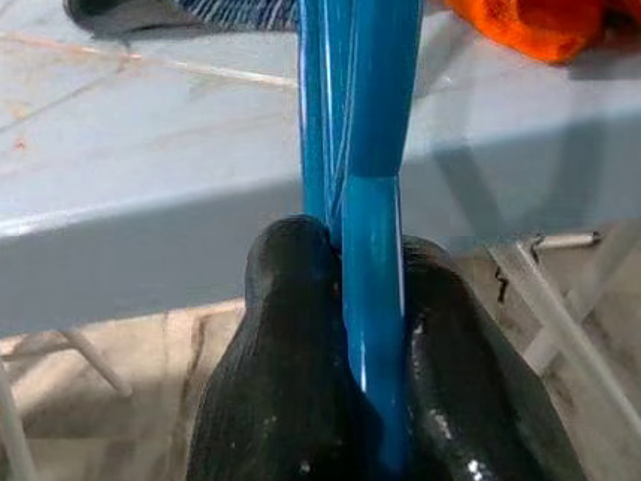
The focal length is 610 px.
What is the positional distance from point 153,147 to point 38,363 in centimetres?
107.2

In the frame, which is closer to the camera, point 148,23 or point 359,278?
point 359,278

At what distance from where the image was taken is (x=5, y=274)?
0.564ft

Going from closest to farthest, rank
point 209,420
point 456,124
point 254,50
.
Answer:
point 209,420 < point 456,124 < point 254,50

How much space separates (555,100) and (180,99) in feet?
0.402

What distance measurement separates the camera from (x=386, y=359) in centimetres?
6.5

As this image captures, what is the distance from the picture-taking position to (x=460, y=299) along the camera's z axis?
0.233ft

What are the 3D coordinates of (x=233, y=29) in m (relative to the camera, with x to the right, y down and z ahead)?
(-0.036, -0.088, 0.249)

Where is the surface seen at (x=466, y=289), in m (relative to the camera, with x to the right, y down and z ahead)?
(0.018, 0.006, 0.075)

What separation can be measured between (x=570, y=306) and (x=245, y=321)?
0.536 meters

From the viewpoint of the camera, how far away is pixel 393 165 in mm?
69

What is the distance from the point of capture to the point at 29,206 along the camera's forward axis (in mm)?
172

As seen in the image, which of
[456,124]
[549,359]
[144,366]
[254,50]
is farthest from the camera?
[144,366]

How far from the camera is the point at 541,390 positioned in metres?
0.064

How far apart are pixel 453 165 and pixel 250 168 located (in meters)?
0.056

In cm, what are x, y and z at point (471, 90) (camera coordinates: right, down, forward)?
(4.6, -4.6, 18.2)

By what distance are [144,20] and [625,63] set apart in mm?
194

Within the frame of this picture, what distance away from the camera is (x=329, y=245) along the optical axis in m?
0.085

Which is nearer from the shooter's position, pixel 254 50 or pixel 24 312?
pixel 24 312

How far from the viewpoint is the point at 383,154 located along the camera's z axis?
6.8 cm

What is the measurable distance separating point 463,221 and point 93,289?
10.9 cm

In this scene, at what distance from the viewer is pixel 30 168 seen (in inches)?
7.47

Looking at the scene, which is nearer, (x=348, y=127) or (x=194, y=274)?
(x=348, y=127)
